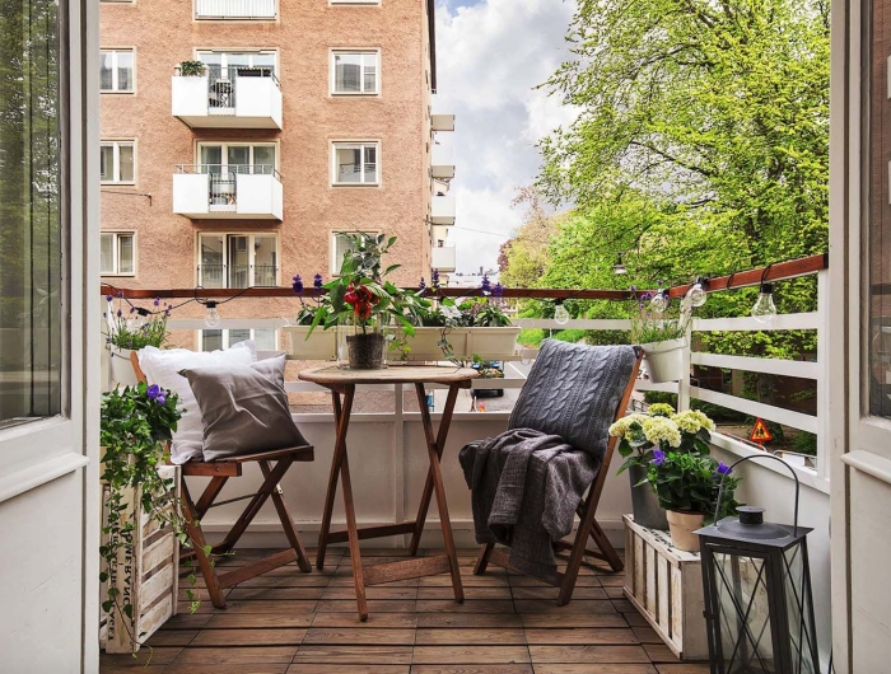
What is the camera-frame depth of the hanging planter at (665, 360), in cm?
269.9
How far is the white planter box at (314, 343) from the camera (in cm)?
275.8
